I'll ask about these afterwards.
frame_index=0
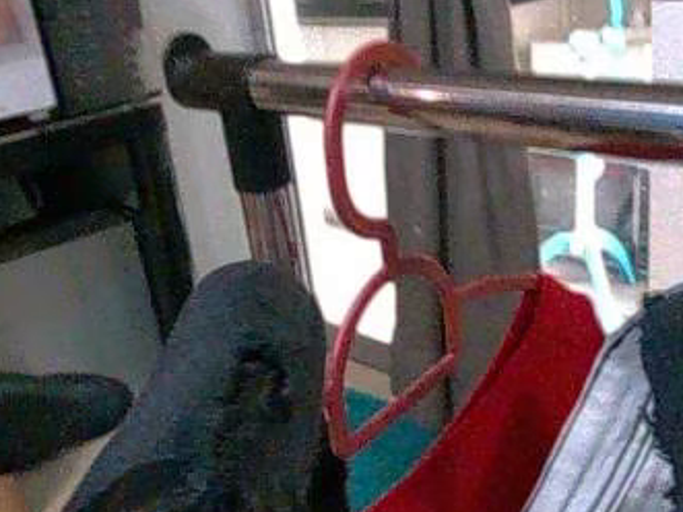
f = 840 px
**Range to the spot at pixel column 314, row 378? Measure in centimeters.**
9.0 cm

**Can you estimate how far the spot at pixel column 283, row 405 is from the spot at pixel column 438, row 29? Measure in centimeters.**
122.2 cm

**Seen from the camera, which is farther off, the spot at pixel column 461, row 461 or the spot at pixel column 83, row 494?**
the spot at pixel column 461, row 461

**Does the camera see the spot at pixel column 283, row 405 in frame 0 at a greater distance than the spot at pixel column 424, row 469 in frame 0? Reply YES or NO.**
NO

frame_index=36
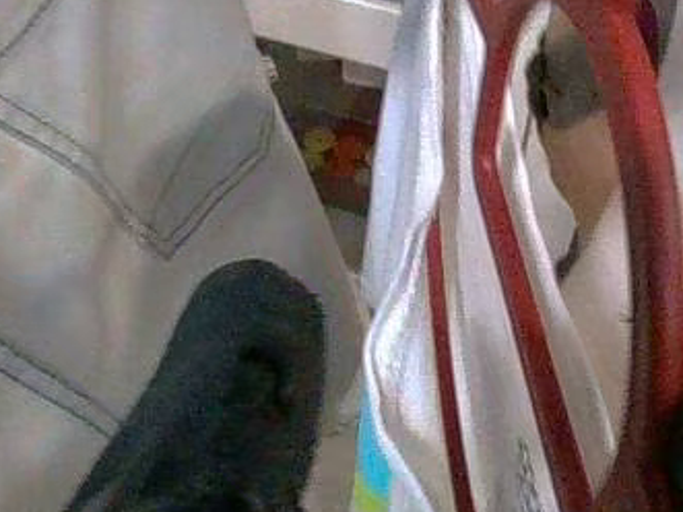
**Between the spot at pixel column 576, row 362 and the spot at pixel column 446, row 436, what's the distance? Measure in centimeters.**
8.6 cm

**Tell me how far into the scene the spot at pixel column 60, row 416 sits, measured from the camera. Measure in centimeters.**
28.6 cm

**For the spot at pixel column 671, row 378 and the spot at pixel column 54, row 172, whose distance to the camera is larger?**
the spot at pixel column 54, row 172

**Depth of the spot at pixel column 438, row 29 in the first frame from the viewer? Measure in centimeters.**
124.0 cm

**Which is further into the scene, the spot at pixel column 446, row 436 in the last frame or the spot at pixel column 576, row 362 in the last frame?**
the spot at pixel column 446, row 436 in the last frame

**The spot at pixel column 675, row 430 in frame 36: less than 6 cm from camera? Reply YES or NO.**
NO

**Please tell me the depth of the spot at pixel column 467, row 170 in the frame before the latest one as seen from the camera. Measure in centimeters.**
108.2 cm

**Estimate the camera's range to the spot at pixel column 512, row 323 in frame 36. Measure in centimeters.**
14.8 cm

